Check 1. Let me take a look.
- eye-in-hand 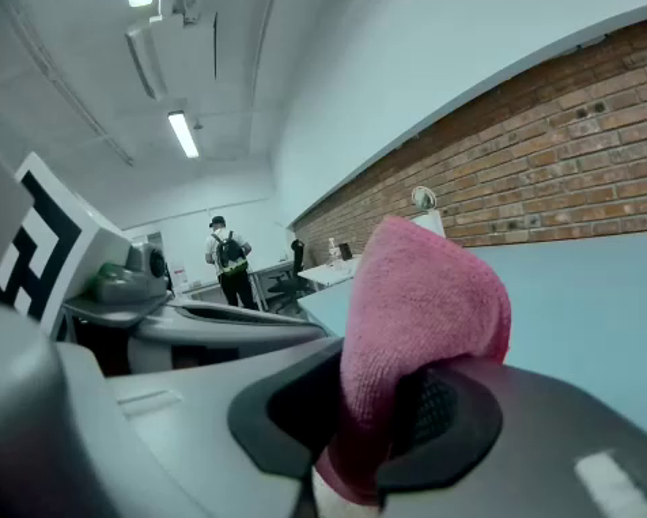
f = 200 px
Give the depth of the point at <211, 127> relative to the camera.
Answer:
268 centimeters
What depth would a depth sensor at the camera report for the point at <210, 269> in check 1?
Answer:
359 centimeters
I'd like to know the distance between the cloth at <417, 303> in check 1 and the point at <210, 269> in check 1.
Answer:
408 centimeters
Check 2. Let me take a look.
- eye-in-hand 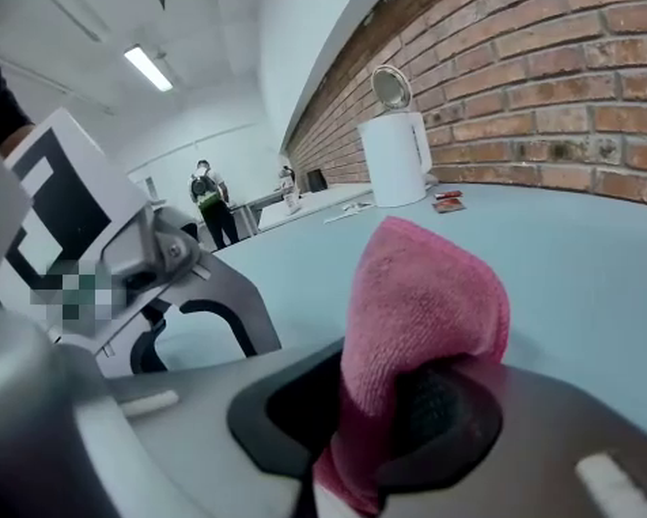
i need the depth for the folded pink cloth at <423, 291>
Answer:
7 centimeters
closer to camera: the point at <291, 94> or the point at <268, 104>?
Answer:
The point at <291, 94>
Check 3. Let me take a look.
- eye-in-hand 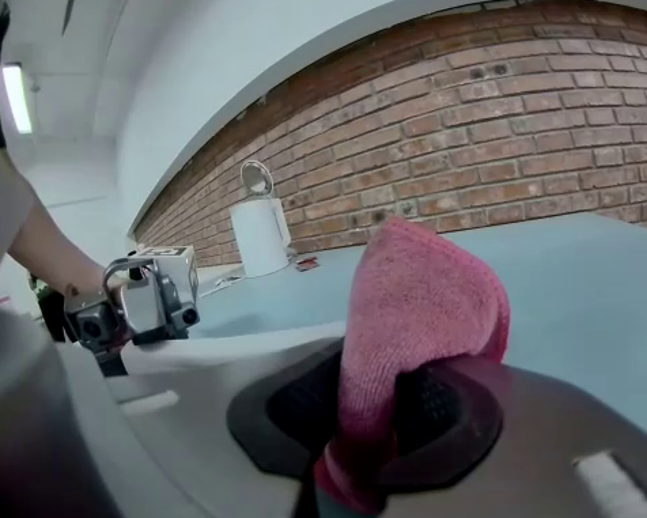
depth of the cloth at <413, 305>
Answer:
6 centimeters
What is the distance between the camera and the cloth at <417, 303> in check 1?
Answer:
6 centimeters
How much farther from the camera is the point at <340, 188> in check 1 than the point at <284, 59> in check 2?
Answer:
76 centimeters
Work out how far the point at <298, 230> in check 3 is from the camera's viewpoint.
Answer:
79 centimeters
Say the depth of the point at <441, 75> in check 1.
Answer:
56 centimeters
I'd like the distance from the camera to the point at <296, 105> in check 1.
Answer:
203 centimeters
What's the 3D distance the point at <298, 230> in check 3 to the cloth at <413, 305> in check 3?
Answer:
75 centimeters
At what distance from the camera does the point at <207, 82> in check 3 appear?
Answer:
71 centimeters
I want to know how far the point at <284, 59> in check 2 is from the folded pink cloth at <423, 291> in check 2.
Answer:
177 centimeters
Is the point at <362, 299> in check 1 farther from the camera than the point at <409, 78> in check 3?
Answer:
No
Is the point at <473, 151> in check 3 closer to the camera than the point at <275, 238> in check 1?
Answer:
Yes
